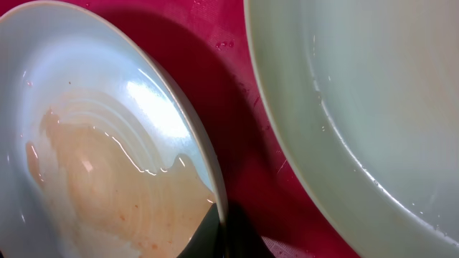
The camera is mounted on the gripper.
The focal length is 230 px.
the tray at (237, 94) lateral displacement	4 mm to the right
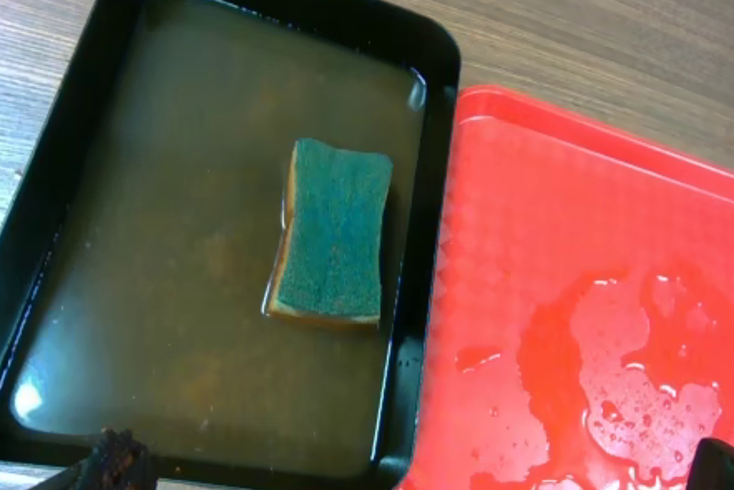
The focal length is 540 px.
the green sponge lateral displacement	45 mm to the left
